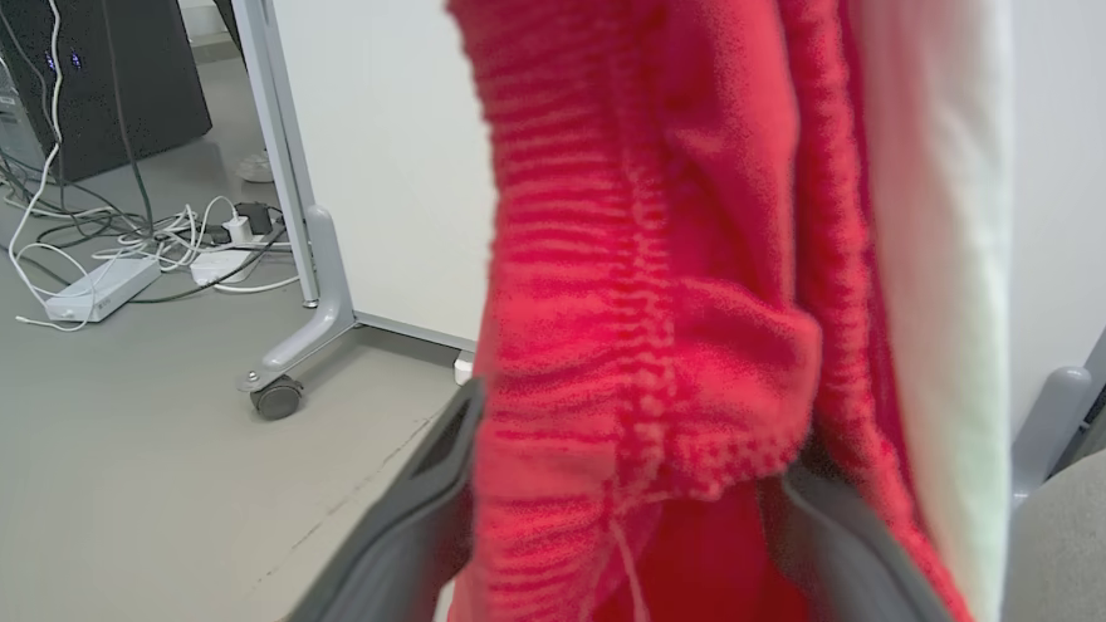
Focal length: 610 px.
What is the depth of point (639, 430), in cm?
8.0
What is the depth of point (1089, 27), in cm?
47.5
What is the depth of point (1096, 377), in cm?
62.7
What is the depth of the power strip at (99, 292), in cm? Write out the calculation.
Actual size ≈ 20.6 cm
Edges: (54, 321), (155, 258)
Apparent size = √((155 - 54)² + (321 - 258)²) = 119 px
Depth = focal length × actual size / apparent size = 610 × 20.6 / 119 = 105.6 cm
